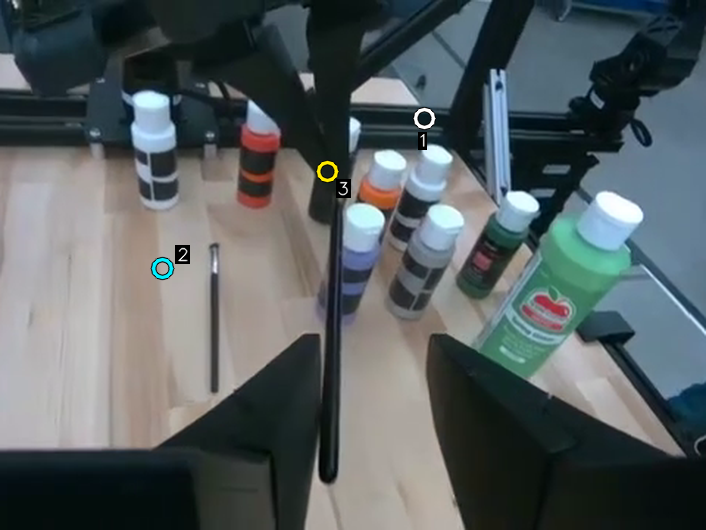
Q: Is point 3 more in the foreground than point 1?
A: yes
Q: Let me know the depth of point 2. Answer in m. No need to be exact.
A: 0.38
